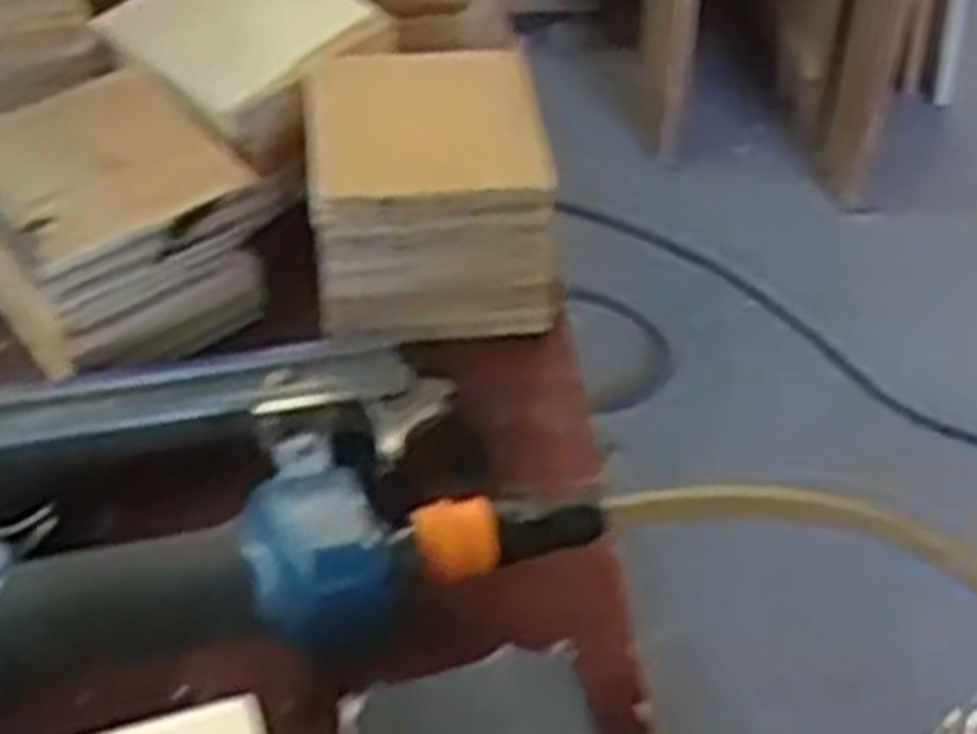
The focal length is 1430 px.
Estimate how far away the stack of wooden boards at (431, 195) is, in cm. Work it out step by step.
Endpoints: (431, 52), (431, 341)
Real span ~ 11.8 cm
Span in the image = 341 - 52 = 289 px
Distance from the camera = focal length * real span / span in the image = 1430 * 11.8 / 289 = 58.4 cm
